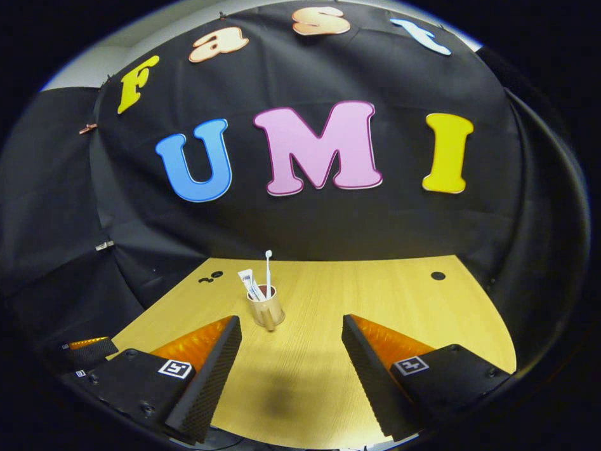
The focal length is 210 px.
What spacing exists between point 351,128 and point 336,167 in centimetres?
14.1

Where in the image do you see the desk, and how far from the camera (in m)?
[389, 294], 0.545 m

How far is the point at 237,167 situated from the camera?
0.609m

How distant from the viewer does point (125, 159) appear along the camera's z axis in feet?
1.988

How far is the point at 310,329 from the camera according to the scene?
1.516 feet

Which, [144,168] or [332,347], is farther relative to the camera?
[144,168]

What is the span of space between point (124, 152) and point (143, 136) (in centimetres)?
15.9

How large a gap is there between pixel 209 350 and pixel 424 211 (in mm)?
709

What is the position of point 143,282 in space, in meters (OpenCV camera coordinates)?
(-0.797, 0.330, 0.776)

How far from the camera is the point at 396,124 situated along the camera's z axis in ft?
1.591

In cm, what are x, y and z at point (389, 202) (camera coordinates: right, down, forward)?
(28.5, -8.2, 60.9)

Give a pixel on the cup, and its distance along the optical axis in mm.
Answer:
(266, 311), 463 mm

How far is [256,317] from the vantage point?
0.481 metres

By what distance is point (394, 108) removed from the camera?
46.1cm

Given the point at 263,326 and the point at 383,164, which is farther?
the point at 383,164

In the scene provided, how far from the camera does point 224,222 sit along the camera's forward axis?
2.398 ft

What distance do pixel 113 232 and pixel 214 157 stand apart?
26.90 inches

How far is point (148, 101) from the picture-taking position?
47.6 centimetres
